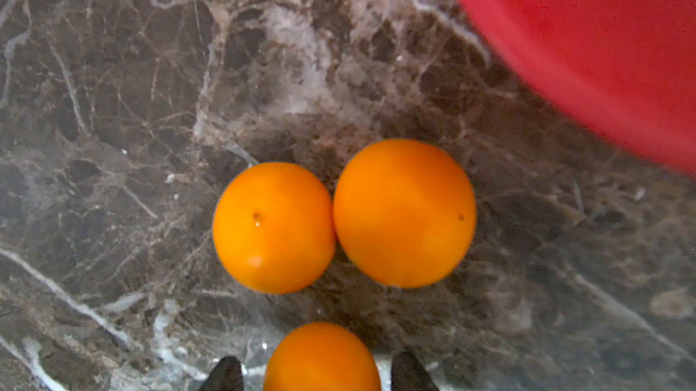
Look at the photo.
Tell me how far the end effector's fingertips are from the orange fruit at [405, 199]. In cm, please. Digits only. 5.7
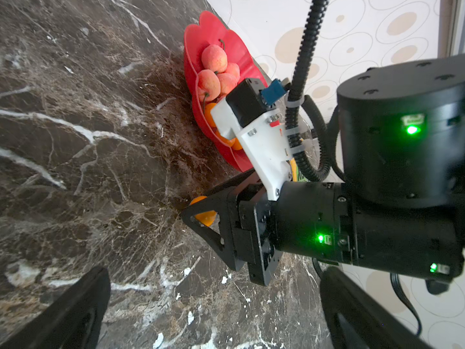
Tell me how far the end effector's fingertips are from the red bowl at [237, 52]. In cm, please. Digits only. 38.7
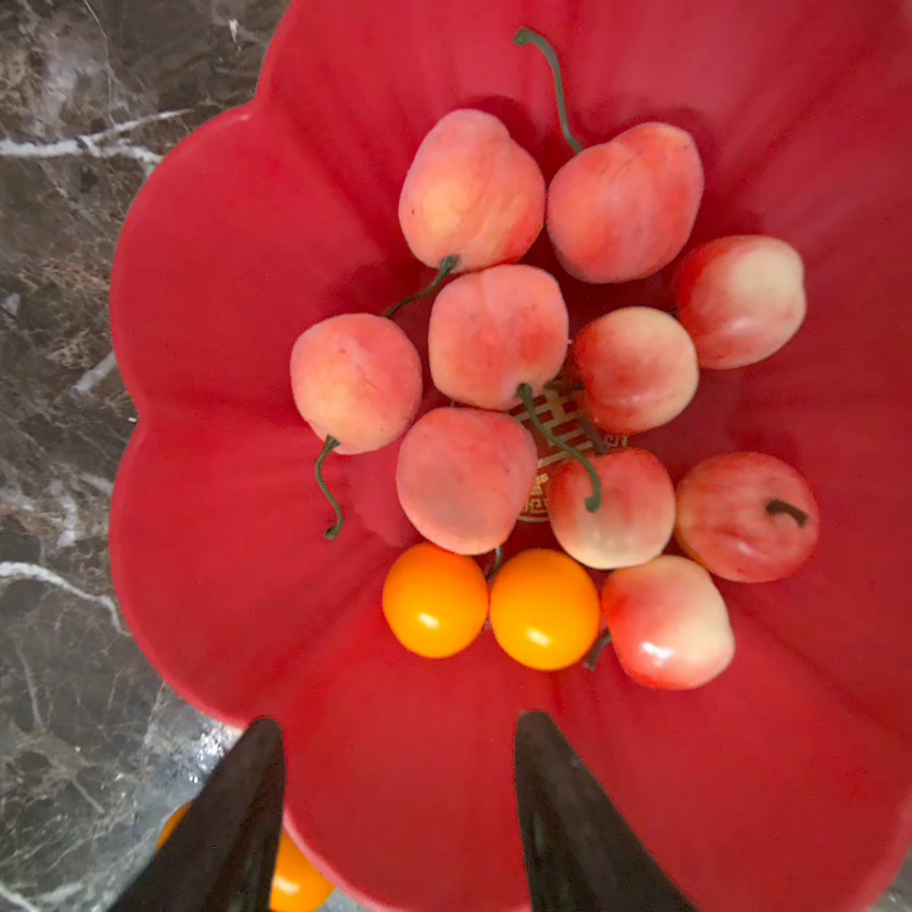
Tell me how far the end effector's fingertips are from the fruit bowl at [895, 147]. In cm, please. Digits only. 17.8
